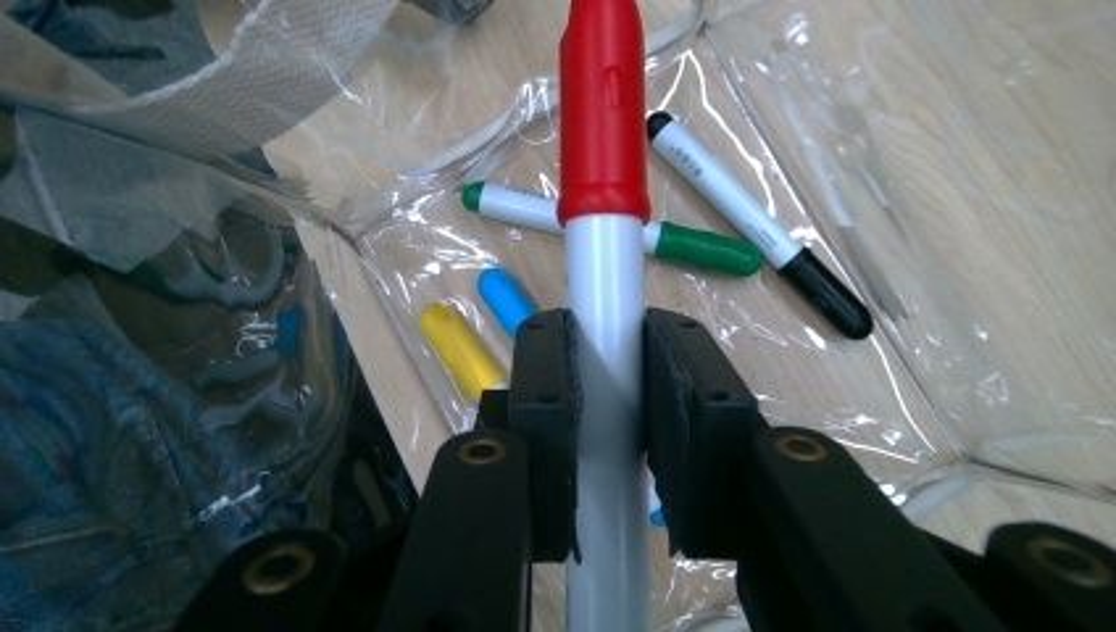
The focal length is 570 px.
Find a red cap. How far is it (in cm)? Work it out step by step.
Position in the image: (601, 109)
Edge pixels: (561, 111), (643, 111)
Size in the image = 643 - 561 = 82 px
True size ~ 1.7 cm
Distance from the camera = focal length * true size / size in the image = 570 * 1.7 / 82 = 11.8 cm
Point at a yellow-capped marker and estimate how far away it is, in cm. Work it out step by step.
Position in the image: (475, 372)
Edge pixels: (444, 361), (478, 337)
Size in the image = sqrt((478 - 444)**2 + (361 - 337)**2) = 42 px
True size ~ 1.9 cm
Distance from the camera = focal length * true size / size in the image = 570 * 1.9 / 42 = 25.8 cm
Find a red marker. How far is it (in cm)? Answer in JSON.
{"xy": [601, 193], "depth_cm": 10.8}
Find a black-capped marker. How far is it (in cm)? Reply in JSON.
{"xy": [801, 267], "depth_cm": 24.7}
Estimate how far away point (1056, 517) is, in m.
0.25
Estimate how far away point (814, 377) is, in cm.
25.6
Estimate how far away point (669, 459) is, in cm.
8.6
